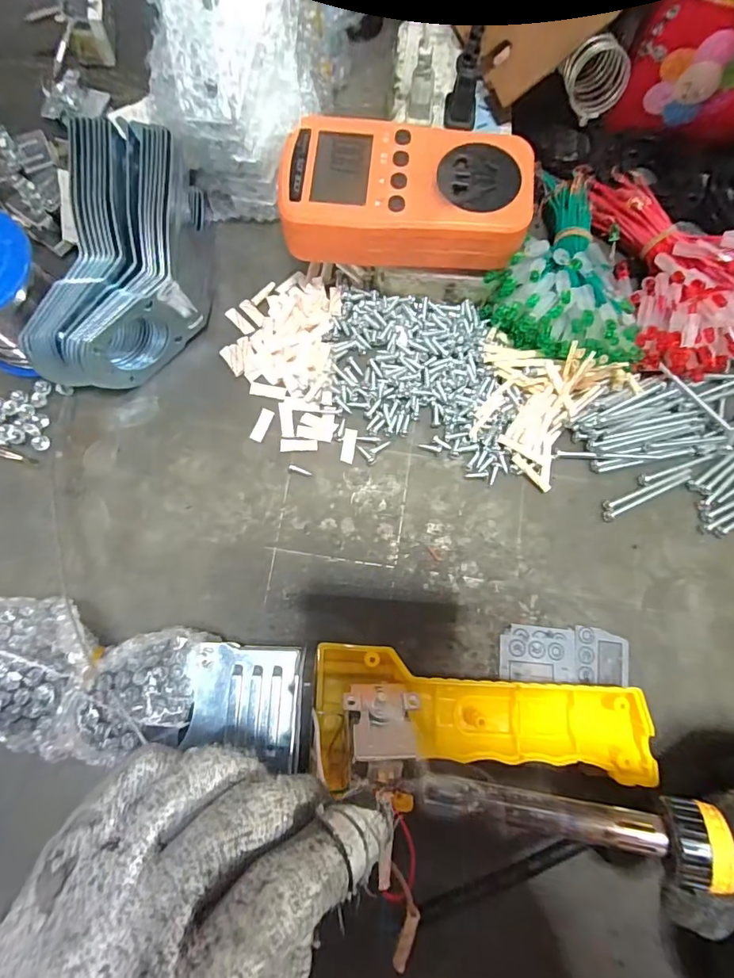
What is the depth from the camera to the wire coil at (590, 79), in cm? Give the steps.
Opposite edges: (567, 98), (628, 54)
Physical size across the view ≈ 4.1 cm
Size in pixels = √((628 - 567)² + (98 - 54)²) = 75 px
Focal length ≈ 470 px
Distance from the camera = focal length · physical size / size in pixels = 470 · 4.1 / 75 = 25.7 cm
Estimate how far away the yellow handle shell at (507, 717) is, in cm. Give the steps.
Opposite edges: (316, 719), (651, 715)
Physical size across the view ≈ 16.7 cm
Size in pixels = √((651 - 316)² + (719 - 715)²) = 335 px
Distance from the camera = focal length · physical size / size in pixels = 470 · 16.7 / 335 = 23.4 cm
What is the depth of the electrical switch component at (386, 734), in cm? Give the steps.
Opposite edges: (382, 684), (382, 786)
Physical size across the view ≈ 4.6 cm
Size in pixels = 786 - 684 = 102 px
Distance from the camera = focal length · physical size / size in pixels = 470 · 4.6 / 102 = 21.2 cm
